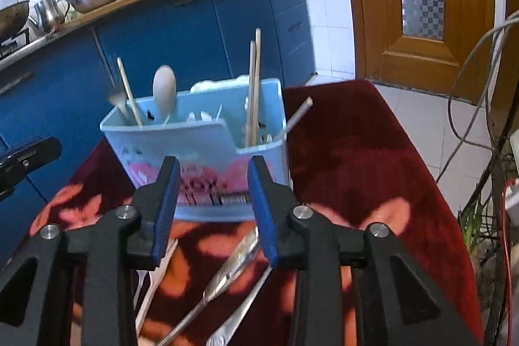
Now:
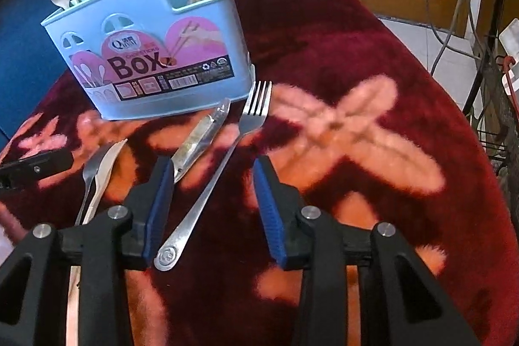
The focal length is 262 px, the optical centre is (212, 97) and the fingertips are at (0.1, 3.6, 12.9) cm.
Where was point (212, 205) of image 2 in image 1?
[254, 309]
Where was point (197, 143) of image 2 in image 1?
[243, 255]
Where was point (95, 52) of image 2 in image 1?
[154, 166]
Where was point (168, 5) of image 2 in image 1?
[233, 148]
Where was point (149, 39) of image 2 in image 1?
[211, 170]
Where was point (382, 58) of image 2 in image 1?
[402, 179]
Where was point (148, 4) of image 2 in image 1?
[216, 146]
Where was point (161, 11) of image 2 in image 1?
[227, 152]
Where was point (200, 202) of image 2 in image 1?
[244, 305]
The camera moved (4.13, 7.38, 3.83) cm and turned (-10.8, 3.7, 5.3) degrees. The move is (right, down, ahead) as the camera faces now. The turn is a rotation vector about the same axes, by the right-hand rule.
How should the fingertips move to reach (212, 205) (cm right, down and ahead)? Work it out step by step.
Match in image 1: (254, 309)
Lens distortion: too large to triangulate
Depth by eye ≈ 17.1 cm
Right of the camera ≈ 0.0 cm
Down from the camera ≈ 7.5 cm
From the fingertips = (right, down, depth) - fingertips = (0.0, 7.5, 17.1) - (0.1, 3.6, 12.9) = (-0.1, 3.9, 4.2) cm
Between the fingers? no
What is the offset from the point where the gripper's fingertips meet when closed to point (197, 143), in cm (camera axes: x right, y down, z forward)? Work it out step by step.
Match in image 1: (243, 255)
Lens distortion: too large to triangulate
Depth by eye ≈ 21.9 cm
Right of the camera = (x - centre x) · depth / focal length = (197 - 212) · 21.9 / 262 = -1.3 cm
Down from the camera = (y - centre y) · depth / focal length = (143 - 97) · 21.9 / 262 = 3.8 cm
From the fingertips = (right, down, depth) - fingertips = (-1.3, 3.8, 21.9) - (0.1, 3.6, 12.9) = (-1.4, 0.2, 9.0) cm
Between the fingers? no
